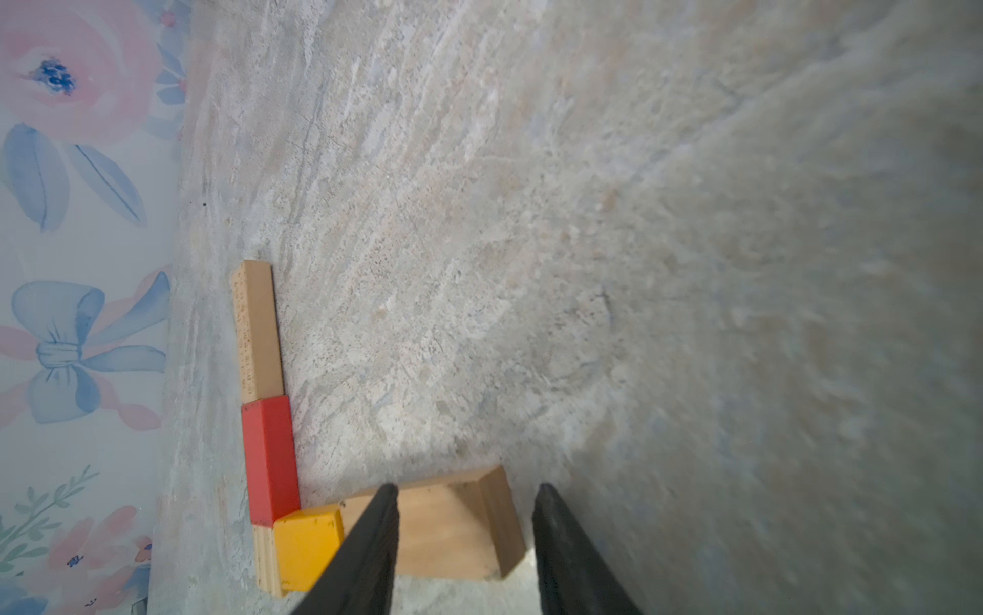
1. In the actual world, the yellow block at (308, 532) is how far from the plain wooden block at (261, 372)?
8.3 cm
2. Tell me how far into the scene the plain wooden block at (261, 372) sits, measured from the camera.
18.9 cm
3. I'm curious how wide the plain wooden block at (261, 372) is.
2.3 cm
